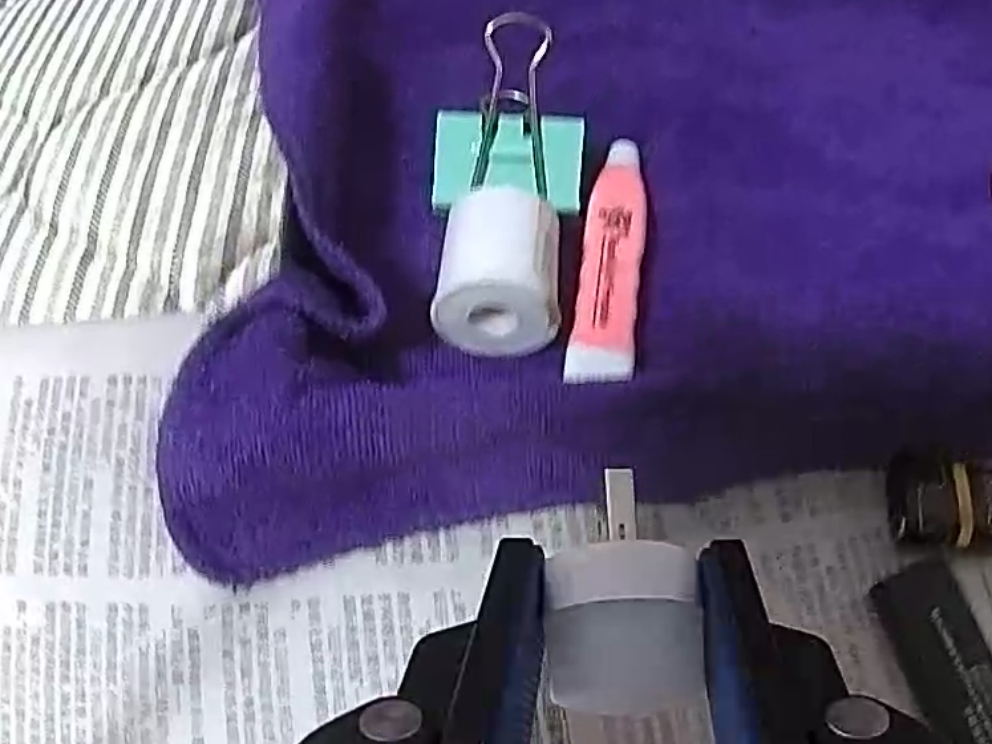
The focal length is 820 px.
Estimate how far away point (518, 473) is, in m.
0.170
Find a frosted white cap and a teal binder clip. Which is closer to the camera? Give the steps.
Frosted white cap: pixel (618, 625), depth ≈ 10.7 cm
Teal binder clip: pixel (505, 153), depth ≈ 21.8 cm
Compare the depths: 10.7 < 21.8
Closer: frosted white cap
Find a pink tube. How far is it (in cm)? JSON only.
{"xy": [607, 273], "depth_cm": 20.4}
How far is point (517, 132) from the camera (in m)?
0.218
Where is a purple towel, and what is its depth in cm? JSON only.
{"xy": [762, 259], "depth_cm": 23.2}
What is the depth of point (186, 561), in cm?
15.6
